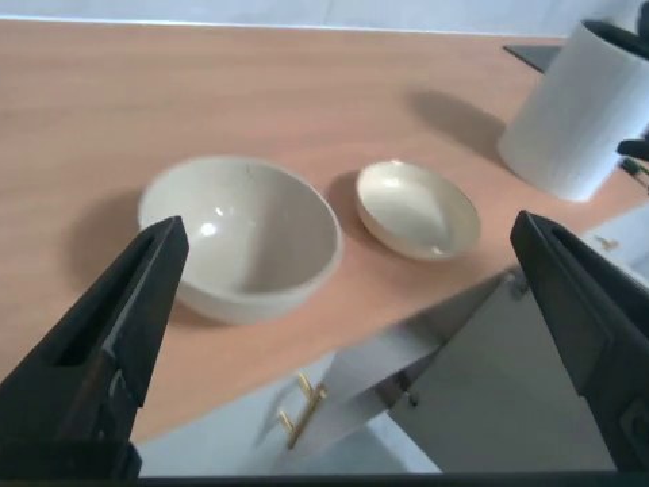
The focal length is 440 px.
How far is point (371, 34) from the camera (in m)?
0.95
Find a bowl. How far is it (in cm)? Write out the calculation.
Location: (418, 214)
Edge pixels: (357, 183), (475, 242)
Apparent span = √((475 - 357)² + (242 - 183)²) = 132 px
Actual span ≈ 13.3 cm
Distance = focal length · actual span / apparent span = 440 · 13.3 / 132 = 44.3 cm
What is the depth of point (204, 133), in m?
0.48
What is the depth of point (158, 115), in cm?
47.8
